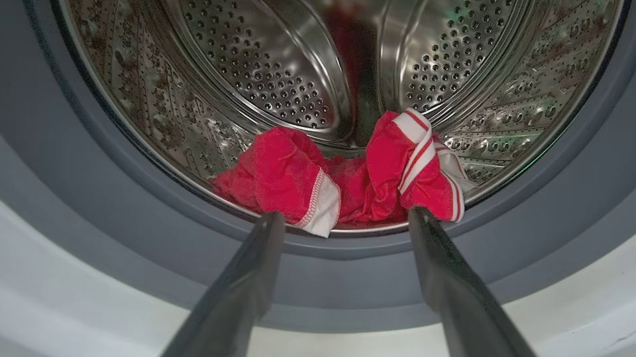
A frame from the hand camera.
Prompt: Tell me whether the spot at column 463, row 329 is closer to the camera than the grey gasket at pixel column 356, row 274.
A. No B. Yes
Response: B

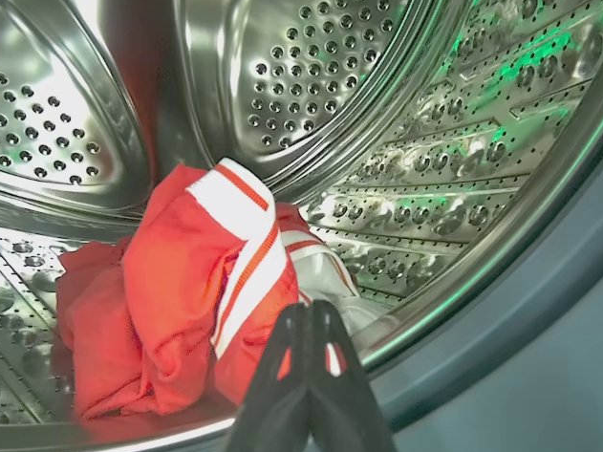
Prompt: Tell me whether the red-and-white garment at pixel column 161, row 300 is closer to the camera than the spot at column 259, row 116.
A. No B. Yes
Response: B

